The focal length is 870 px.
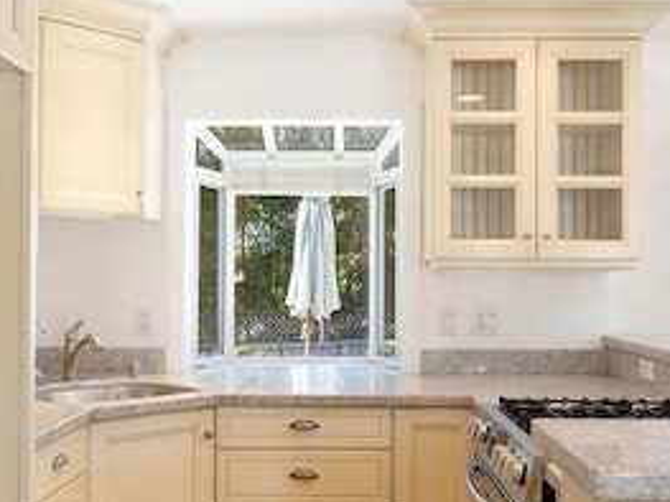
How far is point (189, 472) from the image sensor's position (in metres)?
2.74

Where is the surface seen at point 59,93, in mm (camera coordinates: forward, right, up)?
(3074, -904, 516)

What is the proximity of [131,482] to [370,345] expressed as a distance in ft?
5.25

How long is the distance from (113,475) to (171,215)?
1.21 metres

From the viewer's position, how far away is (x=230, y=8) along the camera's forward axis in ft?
10.5

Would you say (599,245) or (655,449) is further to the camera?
(599,245)

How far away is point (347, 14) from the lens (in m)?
3.24

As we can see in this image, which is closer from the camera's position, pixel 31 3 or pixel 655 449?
pixel 655 449

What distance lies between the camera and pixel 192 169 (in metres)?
3.54

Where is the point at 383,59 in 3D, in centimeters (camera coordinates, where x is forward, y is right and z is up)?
(348, 20, 74)

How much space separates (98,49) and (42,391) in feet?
3.86

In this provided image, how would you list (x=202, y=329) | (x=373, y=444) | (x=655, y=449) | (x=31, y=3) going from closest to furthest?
(x=655, y=449) < (x=31, y=3) < (x=373, y=444) < (x=202, y=329)

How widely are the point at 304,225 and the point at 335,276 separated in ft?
0.91

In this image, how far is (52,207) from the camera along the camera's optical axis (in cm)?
303

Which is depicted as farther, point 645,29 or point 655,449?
point 645,29

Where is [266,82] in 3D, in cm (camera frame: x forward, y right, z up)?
(351, -26, 65)

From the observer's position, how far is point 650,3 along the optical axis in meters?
2.98

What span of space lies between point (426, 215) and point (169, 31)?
1.17 metres

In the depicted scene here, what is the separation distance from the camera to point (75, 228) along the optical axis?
3485 millimetres

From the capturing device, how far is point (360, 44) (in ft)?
11.4

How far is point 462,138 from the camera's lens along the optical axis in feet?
10.5

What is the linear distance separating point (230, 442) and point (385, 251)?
1.49m

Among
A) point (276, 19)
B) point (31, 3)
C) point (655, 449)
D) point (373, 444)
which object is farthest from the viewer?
point (276, 19)
